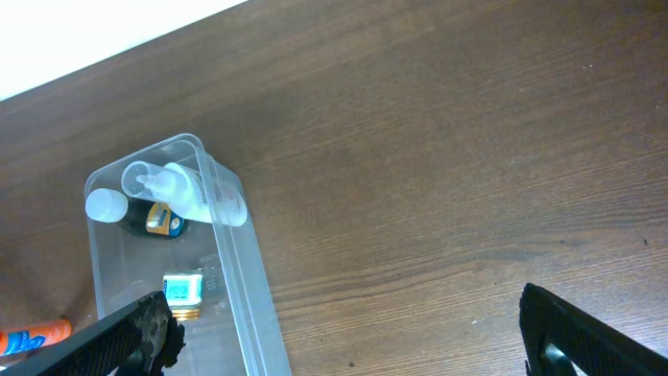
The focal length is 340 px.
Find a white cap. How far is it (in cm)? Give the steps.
Pixel: (105, 202)
Edge pixels: (86, 205), (127, 205)
Span in the image = 127 - 86 = 41 px
Physical span ≈ 3.6 cm
Depth = focal length · physical span / span in the image = 340 · 3.6 / 41 = 29.9 cm
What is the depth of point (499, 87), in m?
0.369
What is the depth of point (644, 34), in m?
0.349
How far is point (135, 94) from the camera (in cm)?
48.0
